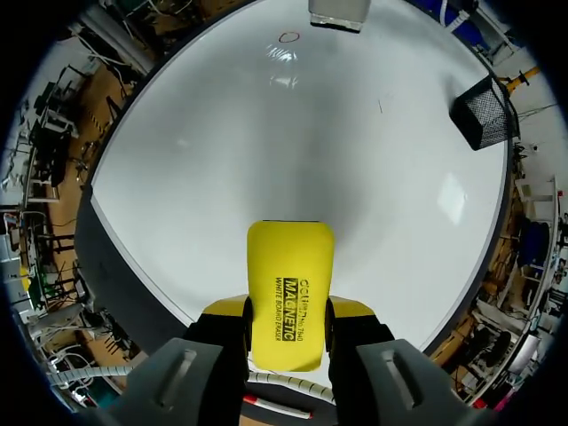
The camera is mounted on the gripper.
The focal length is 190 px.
How far is pixel <235, 74> from me, looking through this camera? Measure in centimetres.
17.3 centimeters
Which is nearer to us in this shot, pixel <262, 272> or pixel <284, 170>?
pixel <262, 272>
Would pixel <395, 320> be more than 25 centimeters from the camera in this shot? (Y/N)
N
What's the depth of pixel <425, 328> in this frame? Measure in centimetres.
17.0 centimeters
I'd like to know the distance between pixel <170, 252> and pixel <235, 74>. Measure in centimetres.
22.4 centimeters
Where along the depth axis is pixel <426, 265>, counting from the camera? Measure in centimetres.
16.9 centimeters
